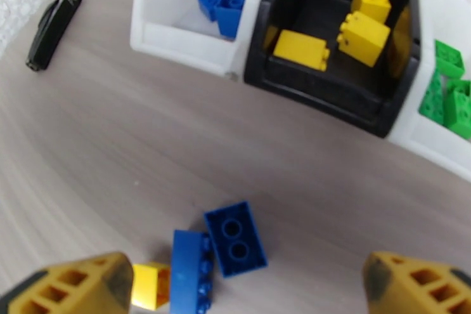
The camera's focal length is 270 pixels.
The blue brick at pixel x=240, y=254 is the target; the vertical direction the green brick at pixel x=449, y=61 needs to travel in the image is down.
Direction to move the gripper sideways, away from the yellow lego at pixel x=305, y=49: left.
Carrying the blue brick at pixel x=240, y=254 to the green brick at pixel x=449, y=61 means a horizontal move to the right in the frame.
